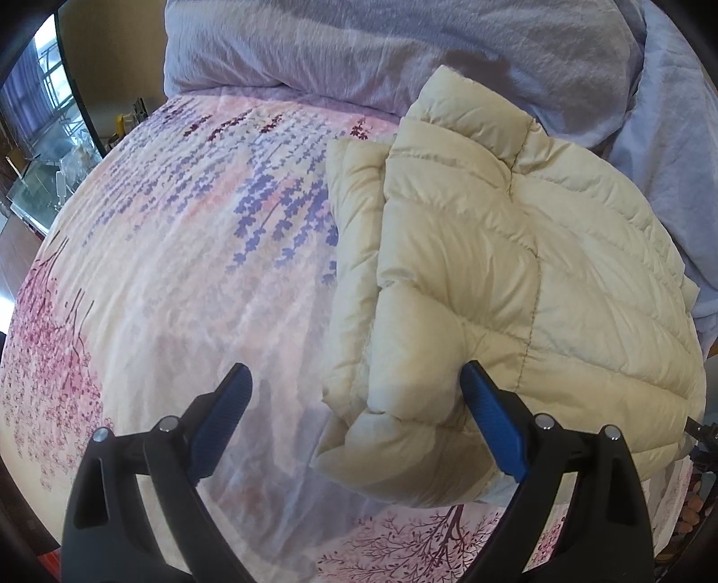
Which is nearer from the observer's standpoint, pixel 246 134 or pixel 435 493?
pixel 435 493

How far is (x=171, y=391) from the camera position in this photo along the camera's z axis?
12.0 cm

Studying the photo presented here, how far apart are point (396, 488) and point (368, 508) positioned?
0.159ft

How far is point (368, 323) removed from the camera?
11.5 centimetres

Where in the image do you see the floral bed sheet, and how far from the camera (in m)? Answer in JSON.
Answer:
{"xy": [157, 269], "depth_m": 0.145}

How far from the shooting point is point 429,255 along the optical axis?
0.115 meters

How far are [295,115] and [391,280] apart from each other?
21.4cm

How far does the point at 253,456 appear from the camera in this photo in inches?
4.57

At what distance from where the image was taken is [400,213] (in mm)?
126

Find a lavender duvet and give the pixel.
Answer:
(382, 50)

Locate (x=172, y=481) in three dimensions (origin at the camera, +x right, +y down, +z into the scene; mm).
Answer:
(-45, 46, 44)

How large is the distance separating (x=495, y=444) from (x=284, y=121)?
281 mm

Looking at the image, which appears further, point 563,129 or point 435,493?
point 563,129

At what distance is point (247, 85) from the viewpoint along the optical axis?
0.235 m

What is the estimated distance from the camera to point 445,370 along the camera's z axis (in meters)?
0.100

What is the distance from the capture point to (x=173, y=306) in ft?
0.454

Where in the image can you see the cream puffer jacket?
[494, 251]

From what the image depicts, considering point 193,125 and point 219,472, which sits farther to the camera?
point 193,125

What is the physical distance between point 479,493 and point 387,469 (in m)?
0.054

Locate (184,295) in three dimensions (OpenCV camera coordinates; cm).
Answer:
(-10.4, 0.1, 14.2)
